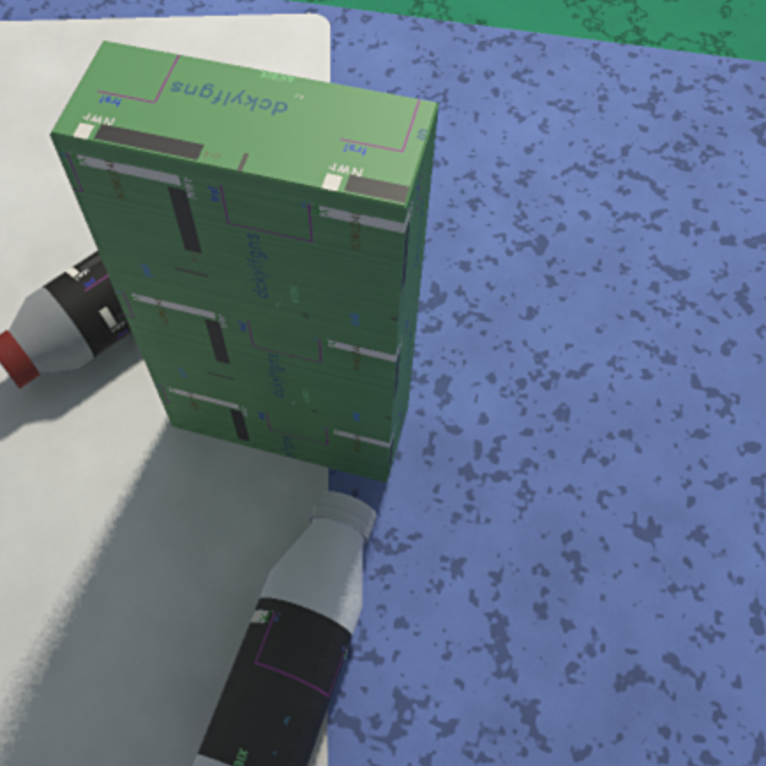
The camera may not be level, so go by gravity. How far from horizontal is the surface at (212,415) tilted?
90°
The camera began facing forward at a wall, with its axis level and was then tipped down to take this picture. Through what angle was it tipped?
62°
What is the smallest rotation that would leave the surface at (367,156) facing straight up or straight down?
0°
